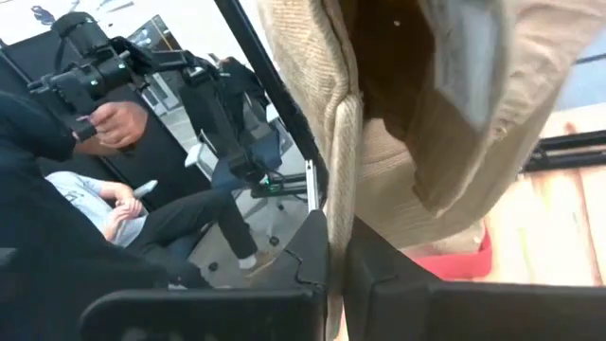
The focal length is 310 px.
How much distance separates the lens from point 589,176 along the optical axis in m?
0.512

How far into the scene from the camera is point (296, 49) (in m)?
0.086

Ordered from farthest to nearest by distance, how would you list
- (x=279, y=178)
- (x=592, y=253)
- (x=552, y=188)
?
(x=279, y=178), (x=552, y=188), (x=592, y=253)

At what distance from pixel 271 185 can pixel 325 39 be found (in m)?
0.885

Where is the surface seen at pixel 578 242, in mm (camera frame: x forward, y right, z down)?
(441, 402, 102)

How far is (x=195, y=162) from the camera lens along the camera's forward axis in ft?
6.726

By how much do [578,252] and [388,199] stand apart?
47.1 cm

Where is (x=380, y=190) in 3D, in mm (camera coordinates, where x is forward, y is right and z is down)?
(137, 35, 8)

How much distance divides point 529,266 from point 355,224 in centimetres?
49.4

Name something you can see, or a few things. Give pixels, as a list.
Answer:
- white label [454, 57]

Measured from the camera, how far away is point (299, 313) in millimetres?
35

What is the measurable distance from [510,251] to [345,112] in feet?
1.734

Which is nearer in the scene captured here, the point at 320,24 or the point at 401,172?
the point at 320,24

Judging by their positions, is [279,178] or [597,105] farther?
[279,178]

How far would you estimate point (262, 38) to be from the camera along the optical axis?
0.630 m

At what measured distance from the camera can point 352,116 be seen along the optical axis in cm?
7.7

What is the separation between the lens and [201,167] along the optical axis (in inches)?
81.77

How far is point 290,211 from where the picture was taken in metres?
2.255
